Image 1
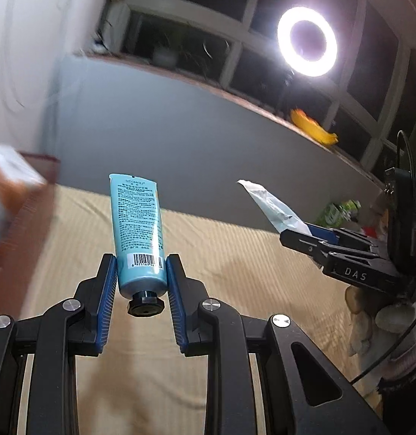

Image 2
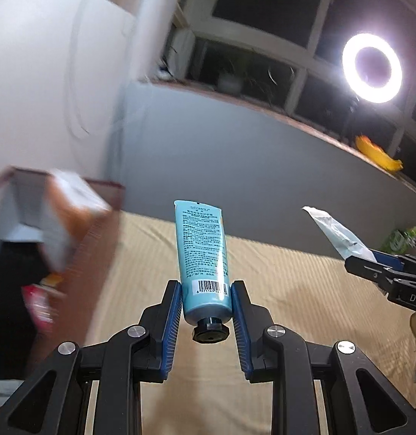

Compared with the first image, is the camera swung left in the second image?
yes

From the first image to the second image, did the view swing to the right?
no

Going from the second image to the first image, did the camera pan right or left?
right

